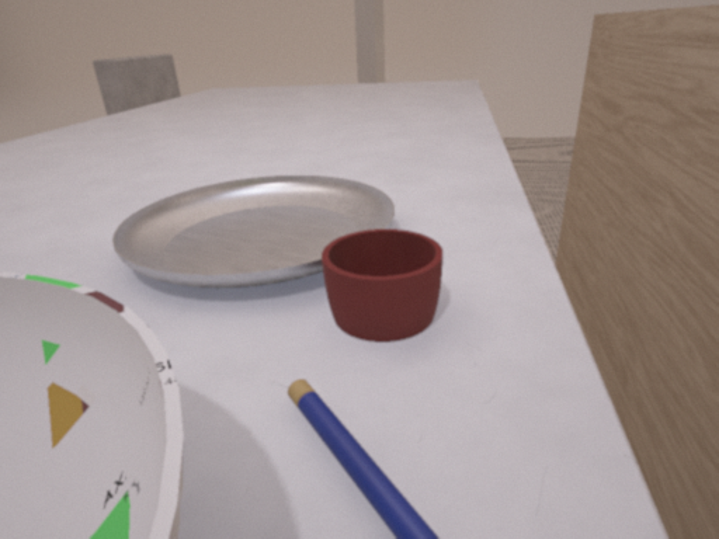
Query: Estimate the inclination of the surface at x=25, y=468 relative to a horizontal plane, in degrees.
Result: roughly 38°
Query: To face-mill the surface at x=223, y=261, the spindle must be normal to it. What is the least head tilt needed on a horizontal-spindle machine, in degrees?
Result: roughly 90°
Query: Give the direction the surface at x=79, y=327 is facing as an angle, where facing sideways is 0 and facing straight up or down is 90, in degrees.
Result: roughly 26°
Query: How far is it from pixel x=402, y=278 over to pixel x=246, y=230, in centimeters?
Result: roughly 19.9 cm
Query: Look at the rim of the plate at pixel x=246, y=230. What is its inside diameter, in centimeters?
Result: roughly 20.5 cm
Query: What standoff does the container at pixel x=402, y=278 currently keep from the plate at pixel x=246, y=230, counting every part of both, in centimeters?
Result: roughly 0.9 cm
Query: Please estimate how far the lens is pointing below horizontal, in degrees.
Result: roughly 27°
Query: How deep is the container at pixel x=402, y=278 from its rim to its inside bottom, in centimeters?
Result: roughly 3.3 cm
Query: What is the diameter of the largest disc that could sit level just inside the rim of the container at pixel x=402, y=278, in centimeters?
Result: roughly 5.8 cm
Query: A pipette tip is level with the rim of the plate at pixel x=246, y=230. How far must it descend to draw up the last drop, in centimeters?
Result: roughly 2.1 cm
